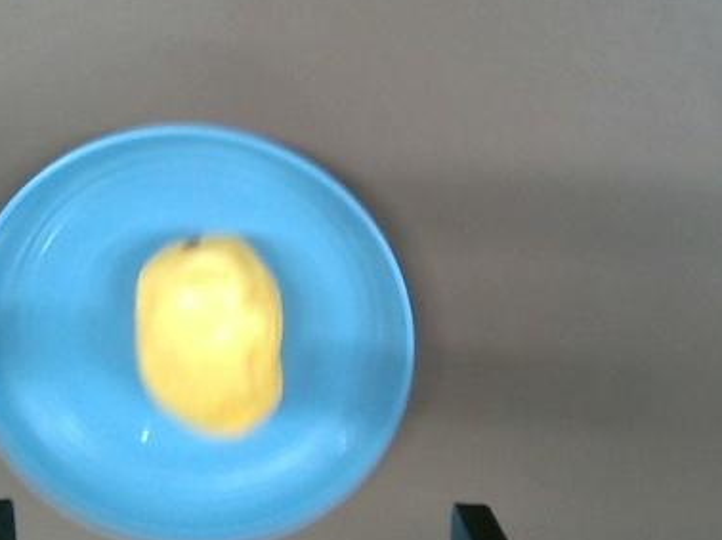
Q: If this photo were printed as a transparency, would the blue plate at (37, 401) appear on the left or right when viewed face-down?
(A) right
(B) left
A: A
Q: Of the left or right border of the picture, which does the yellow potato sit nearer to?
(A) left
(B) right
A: A
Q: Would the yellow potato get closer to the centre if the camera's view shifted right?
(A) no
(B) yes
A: A
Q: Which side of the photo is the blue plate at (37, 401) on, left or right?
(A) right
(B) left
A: B
